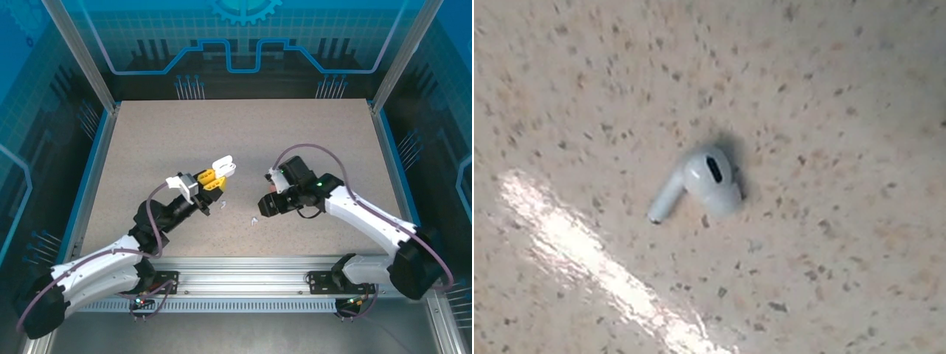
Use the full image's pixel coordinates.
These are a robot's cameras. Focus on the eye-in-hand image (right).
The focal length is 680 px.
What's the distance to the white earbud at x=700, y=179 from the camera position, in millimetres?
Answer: 205
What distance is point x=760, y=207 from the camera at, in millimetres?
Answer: 212
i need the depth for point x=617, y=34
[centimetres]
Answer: 22.2
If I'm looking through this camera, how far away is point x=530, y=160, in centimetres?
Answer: 23.6
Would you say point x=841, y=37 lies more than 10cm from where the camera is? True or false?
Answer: true
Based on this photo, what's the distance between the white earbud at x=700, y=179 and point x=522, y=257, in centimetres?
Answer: 7.9
